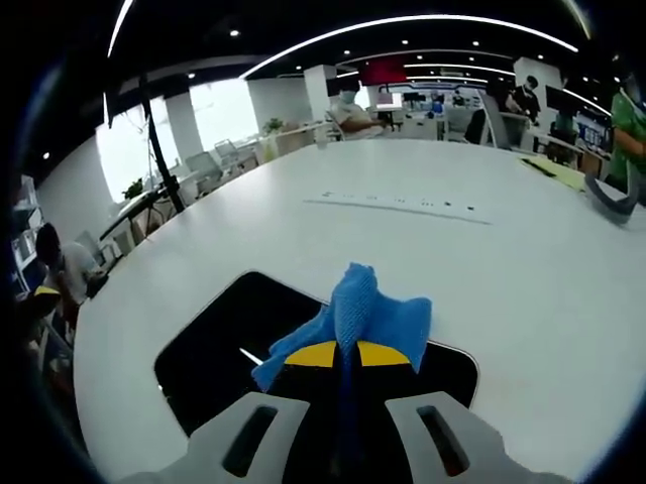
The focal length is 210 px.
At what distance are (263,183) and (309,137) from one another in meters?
3.743

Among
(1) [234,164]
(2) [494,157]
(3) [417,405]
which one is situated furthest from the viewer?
(1) [234,164]

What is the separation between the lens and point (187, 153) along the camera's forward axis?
3.268m

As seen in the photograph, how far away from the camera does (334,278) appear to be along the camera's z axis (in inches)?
7.67

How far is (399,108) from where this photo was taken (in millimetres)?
2198

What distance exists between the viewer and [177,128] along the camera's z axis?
291.6cm

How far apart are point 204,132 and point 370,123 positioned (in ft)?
12.480

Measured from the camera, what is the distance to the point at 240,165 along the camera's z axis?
3.330m

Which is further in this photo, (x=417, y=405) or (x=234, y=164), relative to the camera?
(x=234, y=164)

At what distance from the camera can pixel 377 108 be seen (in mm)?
2296

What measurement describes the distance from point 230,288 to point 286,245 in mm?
87

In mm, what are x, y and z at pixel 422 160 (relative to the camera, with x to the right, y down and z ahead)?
(215, -214, 463)

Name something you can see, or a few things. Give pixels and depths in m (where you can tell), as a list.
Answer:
- mirror (222, 343)
- cleaning cloth (363, 313): 0.120 m

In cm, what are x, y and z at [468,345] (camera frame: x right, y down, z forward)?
(9.2, 6.7, 11.4)

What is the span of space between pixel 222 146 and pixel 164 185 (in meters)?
3.316

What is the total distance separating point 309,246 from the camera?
245mm

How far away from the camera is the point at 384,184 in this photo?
36.5 centimetres
